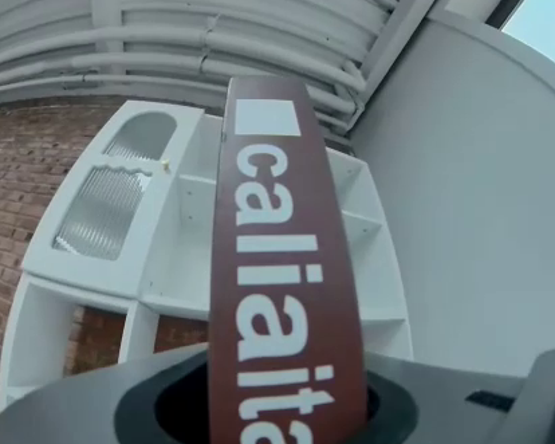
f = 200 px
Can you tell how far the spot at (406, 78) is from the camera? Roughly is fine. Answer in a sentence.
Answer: Seen from the camera, the spot at (406, 78) lies at a depth of 41 inches.
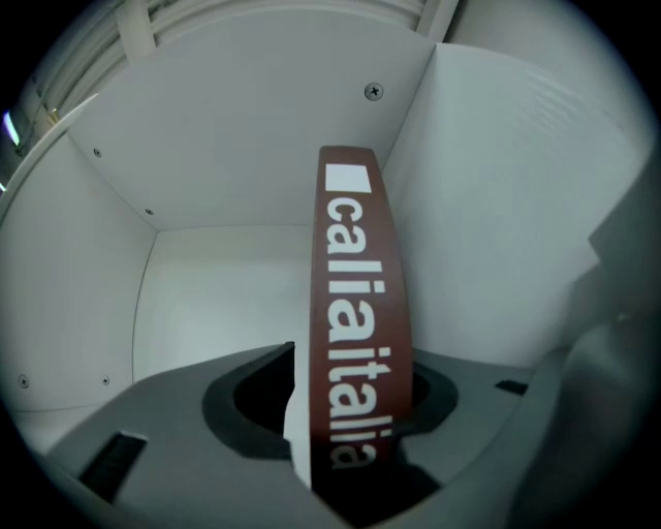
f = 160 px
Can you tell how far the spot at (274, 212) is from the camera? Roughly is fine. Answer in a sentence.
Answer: Seen from the camera, the spot at (274, 212) lies at a depth of 8 inches.
